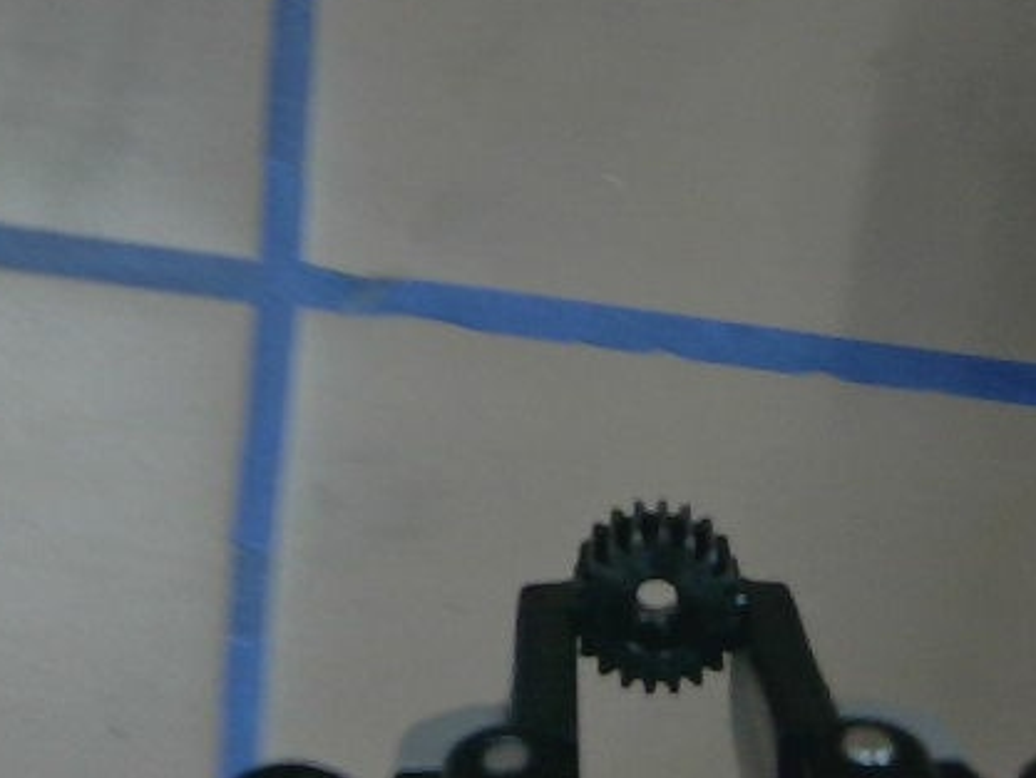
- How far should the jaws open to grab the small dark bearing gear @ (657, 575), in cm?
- 2.2 cm
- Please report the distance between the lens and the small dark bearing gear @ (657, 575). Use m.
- 0.154 m
